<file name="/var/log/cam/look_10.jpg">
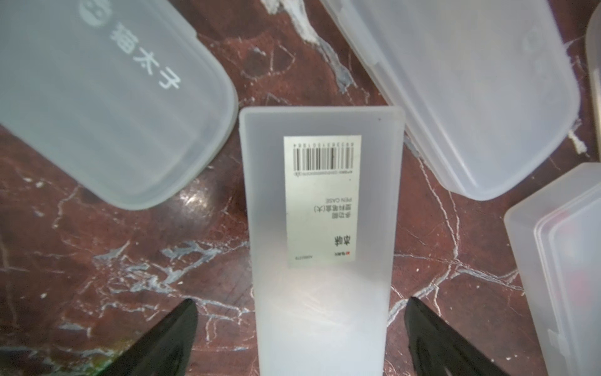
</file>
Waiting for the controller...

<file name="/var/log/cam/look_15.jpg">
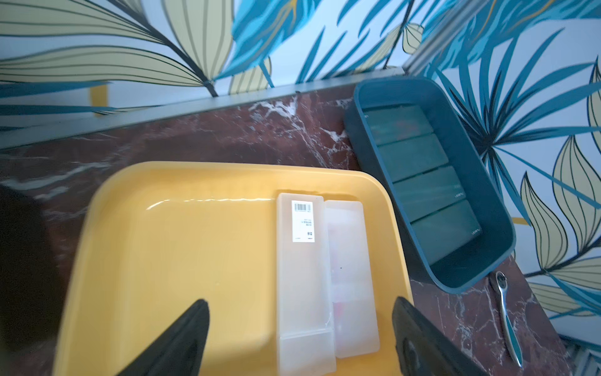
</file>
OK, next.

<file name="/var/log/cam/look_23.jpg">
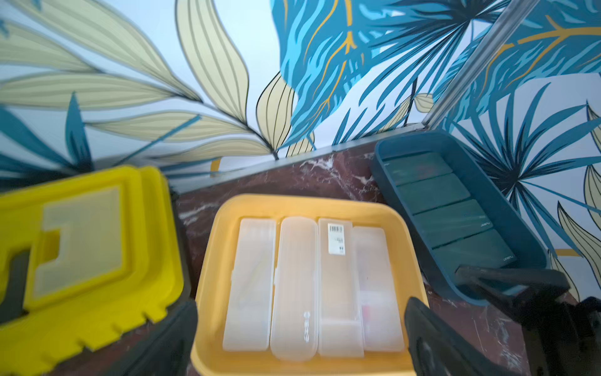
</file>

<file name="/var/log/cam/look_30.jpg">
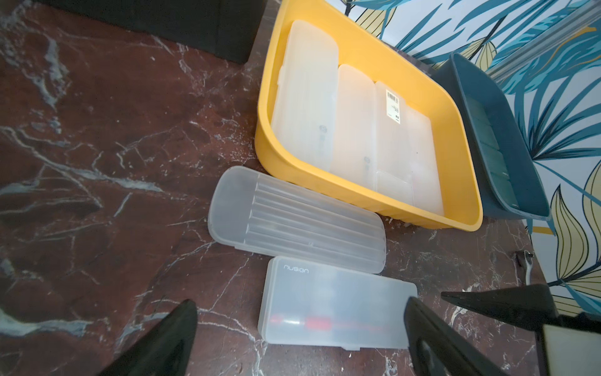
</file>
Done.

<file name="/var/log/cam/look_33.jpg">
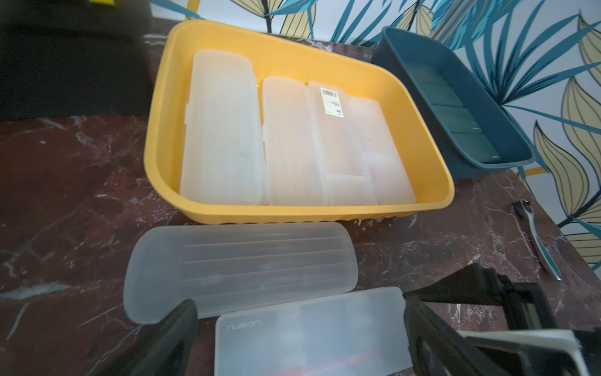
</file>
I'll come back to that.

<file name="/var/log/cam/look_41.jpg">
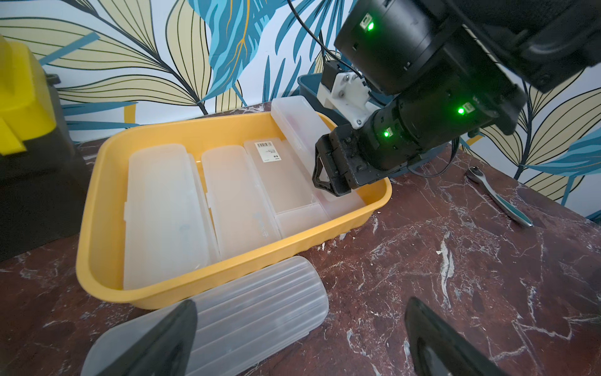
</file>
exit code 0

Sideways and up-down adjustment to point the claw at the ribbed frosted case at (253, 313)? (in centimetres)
Left: 4.8 cm and down: 12.1 cm
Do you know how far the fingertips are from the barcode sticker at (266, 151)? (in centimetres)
30.7 cm
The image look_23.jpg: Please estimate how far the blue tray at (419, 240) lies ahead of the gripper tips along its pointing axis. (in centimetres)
24.6 cm
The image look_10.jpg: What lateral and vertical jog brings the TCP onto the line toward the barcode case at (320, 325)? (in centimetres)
Right: 1.1 cm and down: 2.3 cm
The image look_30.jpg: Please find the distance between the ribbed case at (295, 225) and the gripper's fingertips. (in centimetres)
13.7 cm
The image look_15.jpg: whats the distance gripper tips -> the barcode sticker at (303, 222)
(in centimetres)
20.0 cm
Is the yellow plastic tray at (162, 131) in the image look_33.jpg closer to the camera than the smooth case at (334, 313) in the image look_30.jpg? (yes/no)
Yes
